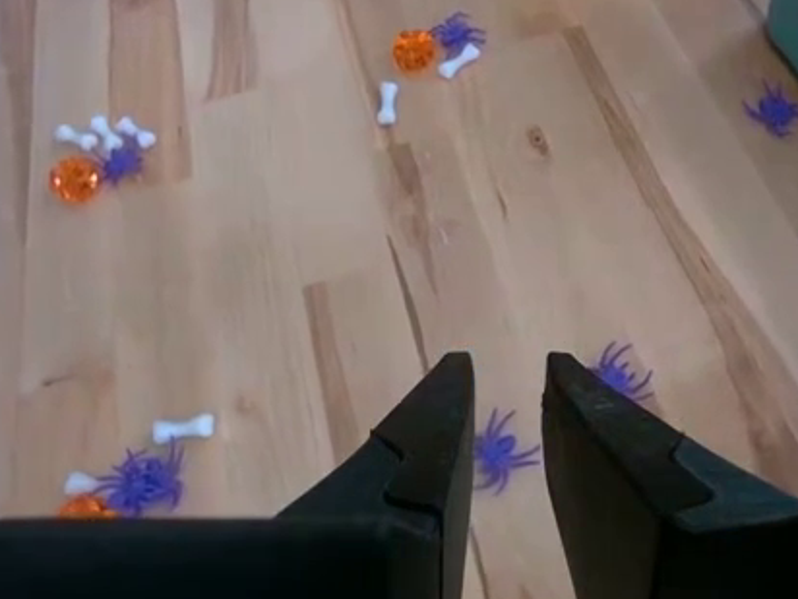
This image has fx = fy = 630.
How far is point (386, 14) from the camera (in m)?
0.358
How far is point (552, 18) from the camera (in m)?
0.346
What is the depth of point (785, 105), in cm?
30.6
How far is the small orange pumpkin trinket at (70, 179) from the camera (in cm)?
34.1
